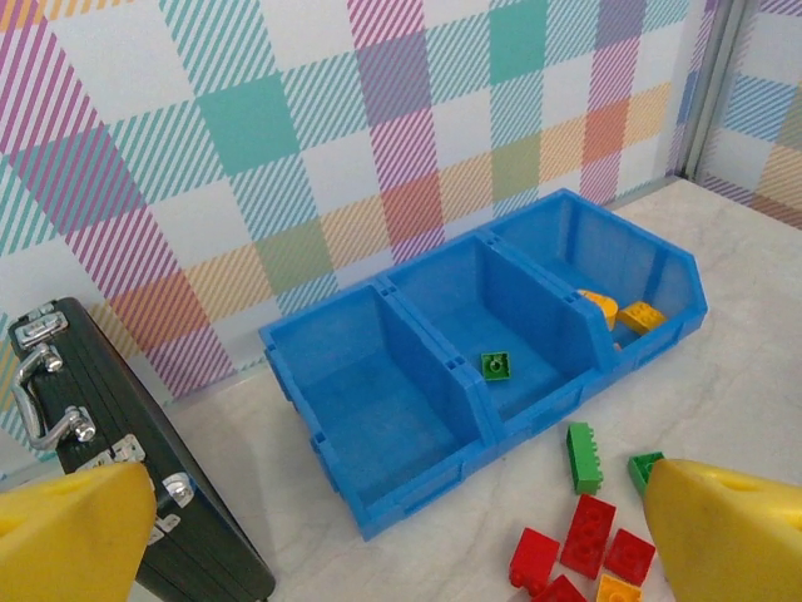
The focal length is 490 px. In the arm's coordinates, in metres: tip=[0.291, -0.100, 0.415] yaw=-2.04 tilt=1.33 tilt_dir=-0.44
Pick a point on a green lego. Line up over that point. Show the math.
Green lego: pixel (583, 452)
Going straight down, the gripper lands: below the picture
Gap right in the picture ≈ 0.137 m
Gap up in the picture ≈ 0.228 m
Picture right, in the arm's axes = (cos(yaw), sin(yaw)) = (cos(-2.04), sin(-2.04)) = (-0.452, -0.892)
Picture up, in the arm's axes = (-sin(yaw), cos(yaw)) = (0.892, -0.452)
Move = gap right · picture right + gap up · picture up = 0.137 · (-0.452, -0.892) + 0.228 · (0.892, -0.452) = (0.141, -0.225) m
Goal = tip + move = (0.291, -0.100) + (0.141, -0.225) = (0.432, -0.325) m
Length of the move = √(0.141² + (-0.225)²) = 0.266 m
Already lined up (within 0.02 m)? 0.266 ≥ 0.02, so no
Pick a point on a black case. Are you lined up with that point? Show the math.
Black case: pixel (202, 558)
Going straight down, the gripper lands: below the picture
Gap right in the picture ≈ -0.172 m
Gap up in the picture ≈ 0.101 m
Picture right, in the arm's axes = (cos(yaw), sin(yaw)) = (cos(-2.04), sin(-2.04)) = (-0.452, -0.892)
Picture up, in the arm's axes = (-sin(yaw), cos(yaw)) = (0.892, -0.452)
Move = gap right · picture right + gap up · picture up = -0.172 · (-0.452, -0.892) + 0.101 · (0.892, -0.452) = (0.168, 0.108) m
Goal = tip + move = (0.291, -0.100) + (0.168, 0.108) = (0.459, 0.008) m
Length of the move = √(0.168² + 0.108²) = 0.200 m
Lined up (within 0.02 m)? 0.200 ≥ 0.02, so no
